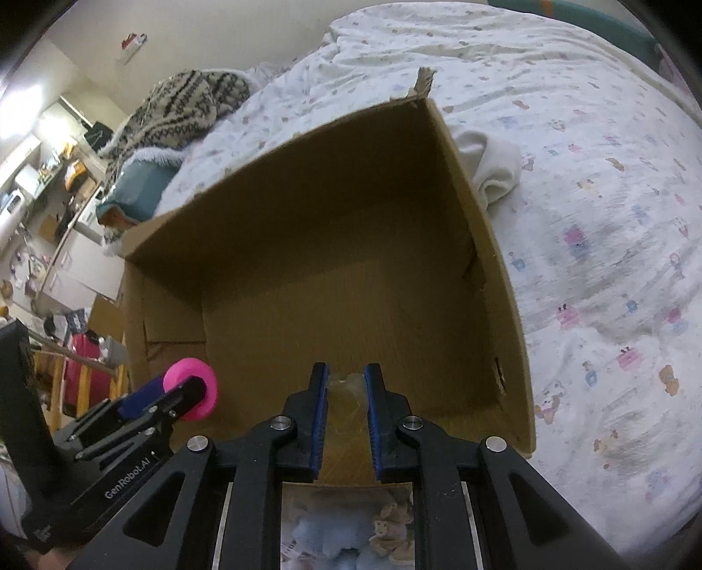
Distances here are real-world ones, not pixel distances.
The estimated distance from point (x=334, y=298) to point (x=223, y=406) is 0.167 m.
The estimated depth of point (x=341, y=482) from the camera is 0.107 m.
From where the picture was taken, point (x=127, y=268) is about 0.190 m away.
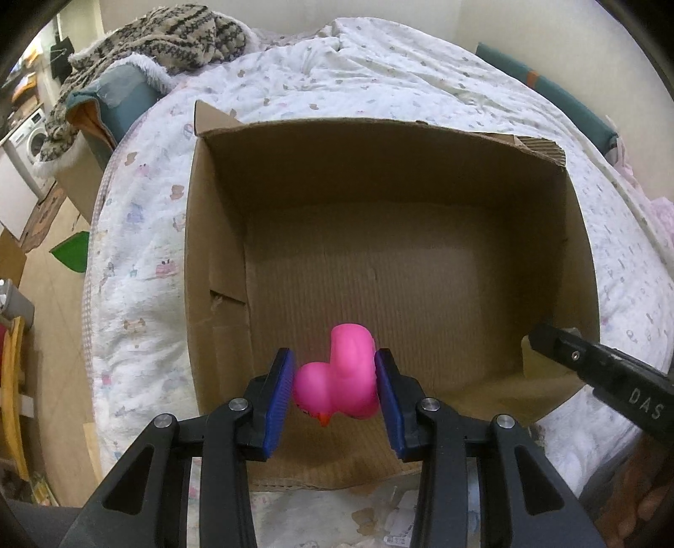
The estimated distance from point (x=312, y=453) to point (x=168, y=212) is 0.280 m.
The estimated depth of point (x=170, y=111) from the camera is 0.289 m.
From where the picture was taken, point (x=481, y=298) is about 0.216 m away.
